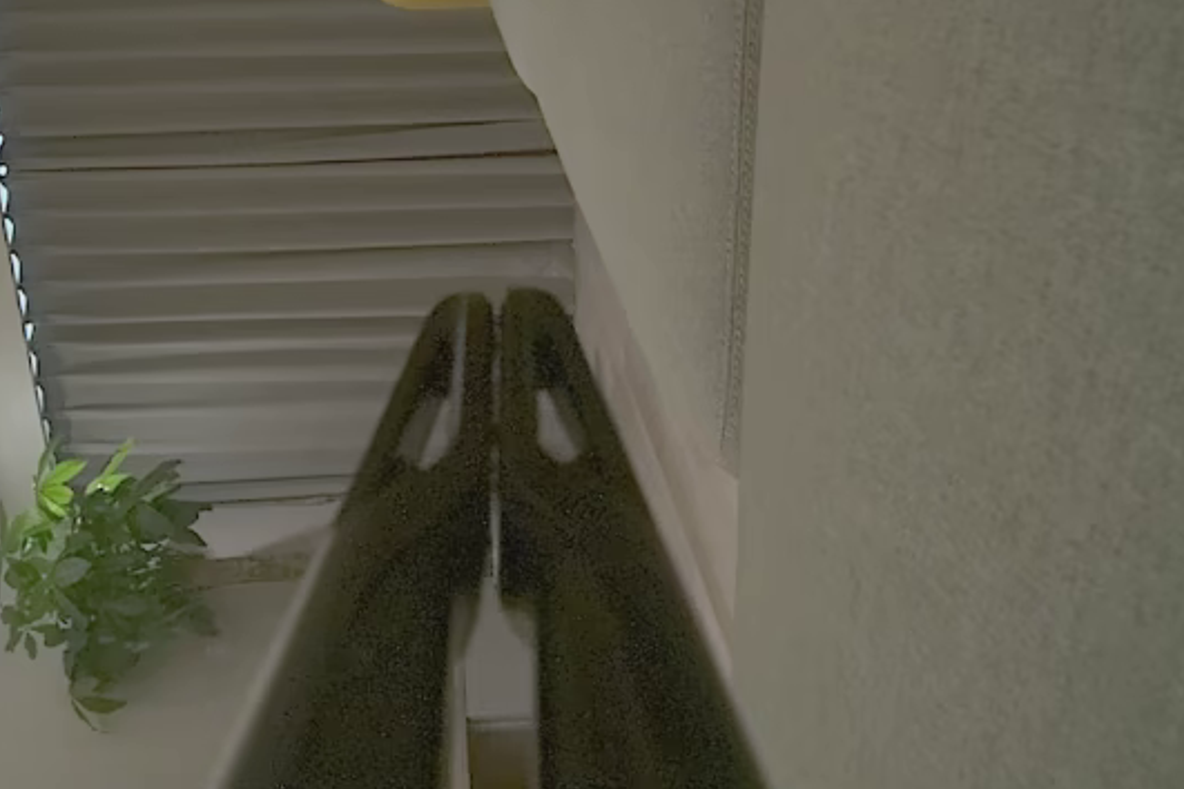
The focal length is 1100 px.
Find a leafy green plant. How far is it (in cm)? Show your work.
Position in the image: (101, 547)
Opposite edges: (6, 639), (182, 499)
Size in pixels = √((182 - 6)² + (639 - 499)²) = 225 px
Real size ≈ 71.1 cm
Depth = focal length × real size / size in pixels = 1100 × 71.1 / 225 = 347.6 cm
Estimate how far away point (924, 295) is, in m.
0.251
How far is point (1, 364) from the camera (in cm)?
395.4
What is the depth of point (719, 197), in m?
0.618
